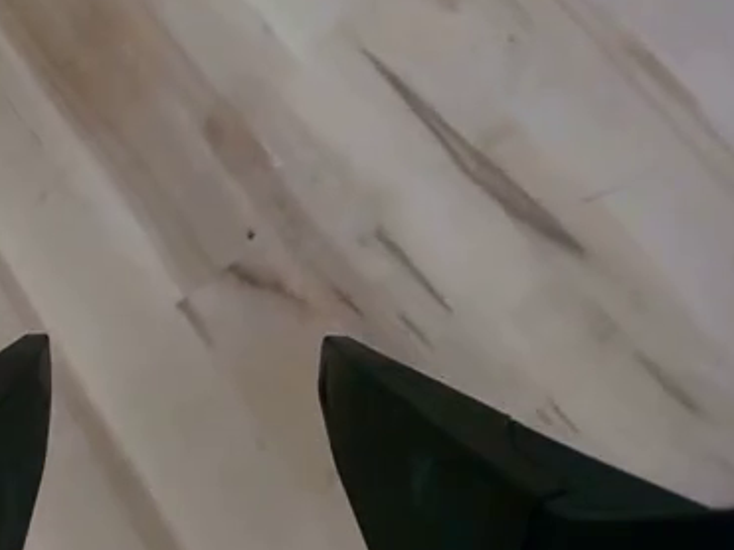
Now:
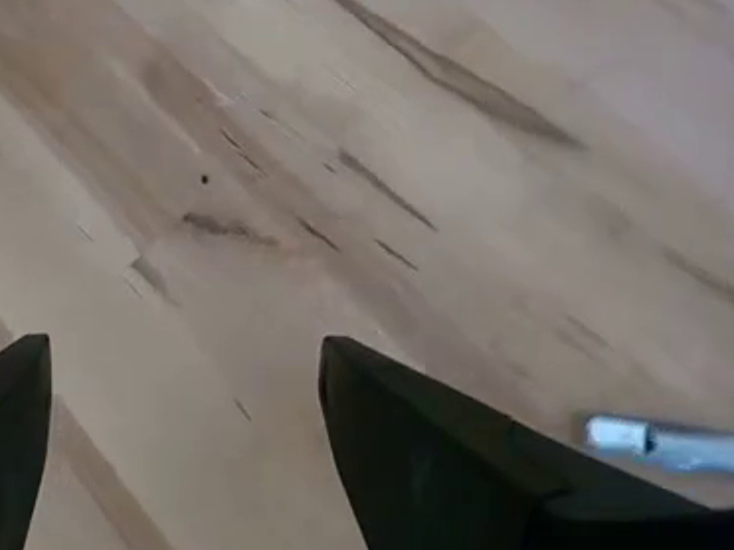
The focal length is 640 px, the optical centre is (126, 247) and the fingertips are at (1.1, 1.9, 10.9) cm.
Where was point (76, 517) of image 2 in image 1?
[102, 517]
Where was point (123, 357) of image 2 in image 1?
[162, 384]
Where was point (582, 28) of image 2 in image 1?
[607, 146]
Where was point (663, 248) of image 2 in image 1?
[642, 356]
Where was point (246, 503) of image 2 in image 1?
[258, 521]
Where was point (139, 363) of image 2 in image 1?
[175, 391]
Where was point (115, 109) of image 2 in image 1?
[176, 155]
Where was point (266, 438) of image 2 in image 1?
[284, 470]
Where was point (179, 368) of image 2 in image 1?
[211, 401]
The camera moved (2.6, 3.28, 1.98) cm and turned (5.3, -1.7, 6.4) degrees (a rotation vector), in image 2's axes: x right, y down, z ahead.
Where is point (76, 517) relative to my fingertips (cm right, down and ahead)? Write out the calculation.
Same point in image 1: (102, 517)
Lens distortion: small
Without the rotation = (102, 517) rotated by (-5.3, 1.7, -6.4) degrees = (155, 590)
Shift in x = 155 - 76 = 79 px
Pixels from centre = 155 - 126 = 29 px
Depth = (focal length * move right - pixels from centre * move ahead) / shift = (640 * 2.6 - 29 * 1.98) / 79 = (1664 - 57.42) / 79 = 1606.58 / 79 = 20.3 cm
Right of the camera = (x - centre x) * depth / focal length = (76 - 126) * 20.3 / 640 = -1.6 cm
Down from the camera = (y - centre y) * depth / focal length = (517 - 247) * 20.3 / 640 = 8.6 cm
Offset = (right, down, depth) - fingertips = (-1.6, 8.6, 20.3) - (1.1, 1.9, 10.9) = (-2.7, 6.7, 9.4) cm
Is that point where the fingertips would close? no
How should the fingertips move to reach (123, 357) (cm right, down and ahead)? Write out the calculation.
Same point in image 1: (162, 384)
Lens distortion: small
Without the rotation = (162, 384) rotated by (-5.3, 1.7, -6.4) degrees = (201, 442)
Shift in y = 442 - 357 = 85 px
Pixels from centre = 442 - 247 = 195 px
Depth = (focal length * move down - pixels from centre * move ahead) / shift = (640 * 3.28 - 195 * 1.98) / 85 = (2099.2 - 386.1) / 85 = 1713.1 / 85 = 20.2 cm
Right of the camera = (x - centre x) * depth / focal length = (123 - 126) * 20.2 / 640 = -0.1 cm
Down from the camera = (y - centre y) * depth / focal length = (357 - 247) * 20.2 / 640 = 3.5 cm
Offset = (right, down, depth) - fingertips = (-0.1, 3.5, 20.2) - (1.1, 1.9, 10.9) = (-1.2, 1.6, 9.3) cm
Is that point where the fingertips would close? no
